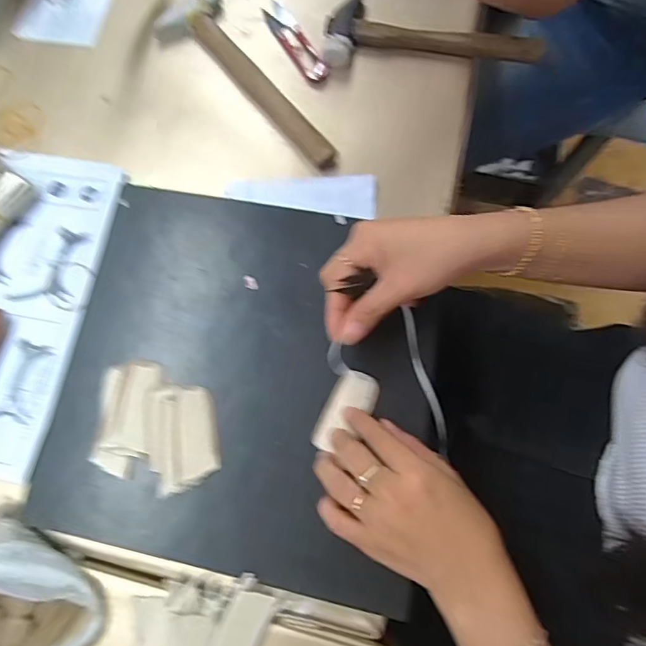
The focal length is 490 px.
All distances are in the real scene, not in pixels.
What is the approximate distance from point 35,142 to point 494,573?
1.824ft

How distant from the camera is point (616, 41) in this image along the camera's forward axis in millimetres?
604

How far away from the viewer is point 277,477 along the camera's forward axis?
15.53 inches

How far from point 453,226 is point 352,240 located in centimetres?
6.8

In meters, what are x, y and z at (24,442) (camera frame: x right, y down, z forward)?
(-0.257, 0.101, 0.410)

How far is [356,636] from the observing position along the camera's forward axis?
1.255 ft

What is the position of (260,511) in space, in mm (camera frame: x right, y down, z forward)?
(-50, 142, 385)

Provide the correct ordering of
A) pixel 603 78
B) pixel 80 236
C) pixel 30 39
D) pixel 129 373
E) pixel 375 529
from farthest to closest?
pixel 603 78, pixel 30 39, pixel 80 236, pixel 129 373, pixel 375 529

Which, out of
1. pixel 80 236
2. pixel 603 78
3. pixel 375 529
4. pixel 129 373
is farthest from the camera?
pixel 603 78

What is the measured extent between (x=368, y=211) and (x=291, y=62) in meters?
0.186

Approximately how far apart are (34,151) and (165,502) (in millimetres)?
377

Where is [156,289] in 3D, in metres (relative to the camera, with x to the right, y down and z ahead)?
(-0.148, -0.031, 0.420)

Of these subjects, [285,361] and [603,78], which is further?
[603,78]

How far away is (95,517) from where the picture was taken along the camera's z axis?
377mm

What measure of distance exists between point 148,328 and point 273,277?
11.6 centimetres

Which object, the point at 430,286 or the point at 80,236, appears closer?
the point at 430,286

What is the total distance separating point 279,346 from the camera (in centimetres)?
41.6

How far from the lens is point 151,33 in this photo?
1.652 ft

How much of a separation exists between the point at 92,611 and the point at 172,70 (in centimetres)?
50.4

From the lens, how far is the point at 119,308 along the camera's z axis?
41.4cm

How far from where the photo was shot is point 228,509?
1.255ft

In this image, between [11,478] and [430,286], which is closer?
[430,286]

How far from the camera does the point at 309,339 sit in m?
0.420
